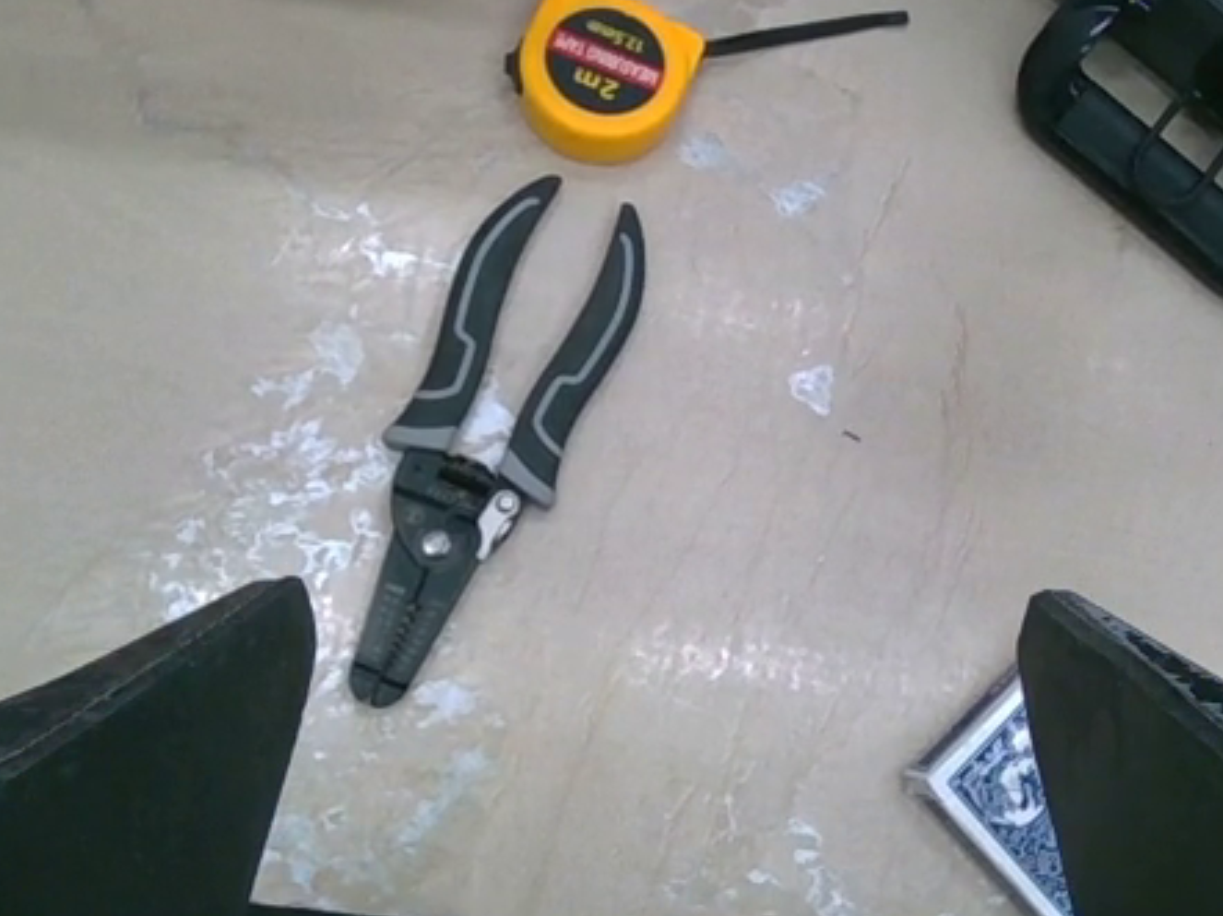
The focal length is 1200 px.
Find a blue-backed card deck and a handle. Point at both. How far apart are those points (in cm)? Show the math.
Blue-backed card deck: pixel (972, 776), depth ≈ 36.6 cm
Handle: pixel (615, 305), depth ≈ 38.8 cm
Difference in the image plane ≈ 18.4 cm
Depth difference = 38.8 − 36.6 = 2.2 cm
Distance = √(difference in the image plane² + depth difference²) = √(18.4² + 2.2²) = 18.5 cm
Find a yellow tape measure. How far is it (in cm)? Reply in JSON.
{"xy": [607, 59], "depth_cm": 40.0}
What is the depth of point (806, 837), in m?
0.370
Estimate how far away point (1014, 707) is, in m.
0.374
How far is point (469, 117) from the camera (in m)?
0.407
